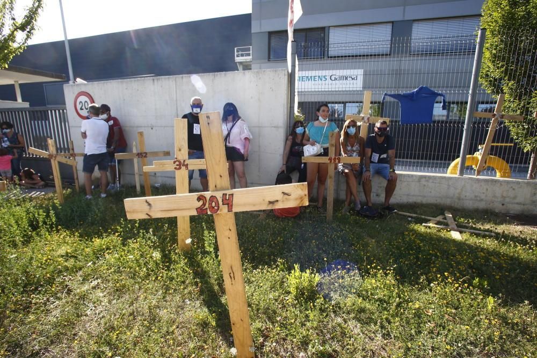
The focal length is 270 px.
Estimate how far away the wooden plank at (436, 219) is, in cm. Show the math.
Endpoints: (426, 223), (444, 215)
True size ≈ 31.5 cm
Size in pixels = √((444 − 426)² + (223 − 215)²) = 20 px
Depth = focal length × true size / size in pixels = 270 × 31.5 / 20 = 425.2 cm
